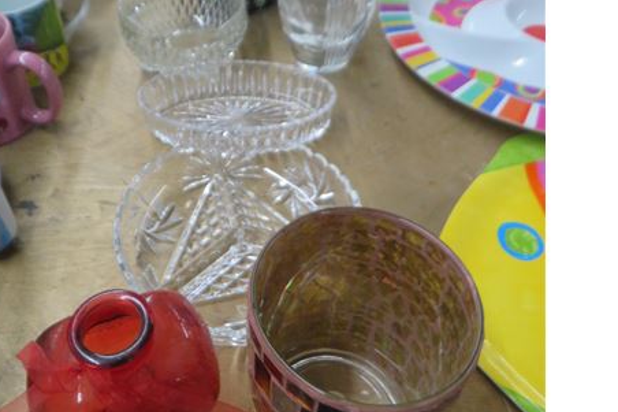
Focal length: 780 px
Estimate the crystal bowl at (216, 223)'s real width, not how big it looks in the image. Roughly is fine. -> 168mm
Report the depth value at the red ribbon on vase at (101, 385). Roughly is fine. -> 368mm
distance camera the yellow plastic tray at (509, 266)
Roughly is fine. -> 505mm
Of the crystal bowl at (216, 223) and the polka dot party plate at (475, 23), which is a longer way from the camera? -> the polka dot party plate
